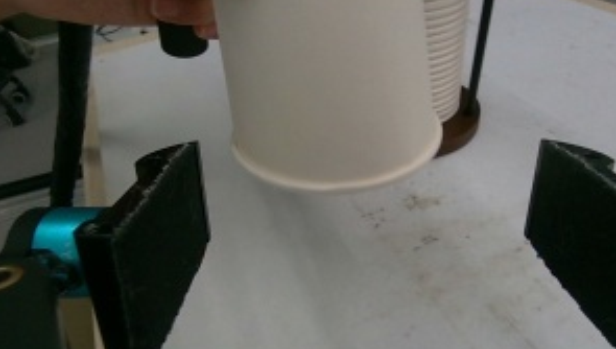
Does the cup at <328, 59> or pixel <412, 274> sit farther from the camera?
pixel <412, 274>
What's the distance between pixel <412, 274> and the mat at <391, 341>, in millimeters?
40 mm
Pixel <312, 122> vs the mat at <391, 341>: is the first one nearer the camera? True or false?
true
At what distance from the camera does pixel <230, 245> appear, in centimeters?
26.1 cm
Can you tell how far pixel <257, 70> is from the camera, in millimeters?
124 mm
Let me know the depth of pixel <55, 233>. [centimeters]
8.4 cm
